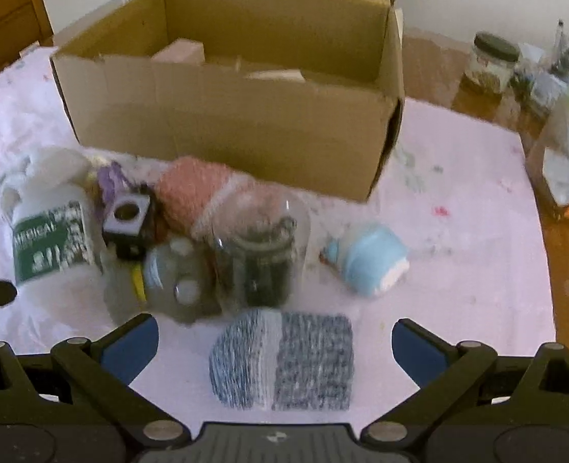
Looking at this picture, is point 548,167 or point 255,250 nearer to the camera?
point 255,250

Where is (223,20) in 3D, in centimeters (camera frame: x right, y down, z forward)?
(-7.5, -26.2, 41.8)

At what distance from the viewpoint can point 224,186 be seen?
268mm

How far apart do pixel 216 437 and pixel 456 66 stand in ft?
2.073

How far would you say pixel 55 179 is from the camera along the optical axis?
24.5 cm

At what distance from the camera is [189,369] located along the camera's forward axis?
21.7cm

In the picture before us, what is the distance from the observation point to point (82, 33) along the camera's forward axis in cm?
28.7

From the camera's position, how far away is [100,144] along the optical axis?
13.04 inches

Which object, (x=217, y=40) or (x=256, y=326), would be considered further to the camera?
(x=217, y=40)

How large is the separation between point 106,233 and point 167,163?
0.418 ft

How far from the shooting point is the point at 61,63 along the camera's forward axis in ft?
0.858

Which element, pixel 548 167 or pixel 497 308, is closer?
pixel 497 308

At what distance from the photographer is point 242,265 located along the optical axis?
208 mm

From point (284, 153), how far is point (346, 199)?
0.218ft

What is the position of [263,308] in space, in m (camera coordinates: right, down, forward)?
(-0.012, 0.046, 0.224)

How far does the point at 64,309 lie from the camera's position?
22.4 cm

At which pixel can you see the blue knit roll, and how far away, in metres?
(284,360), 0.187 metres

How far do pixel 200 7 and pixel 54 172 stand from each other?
11.63 inches
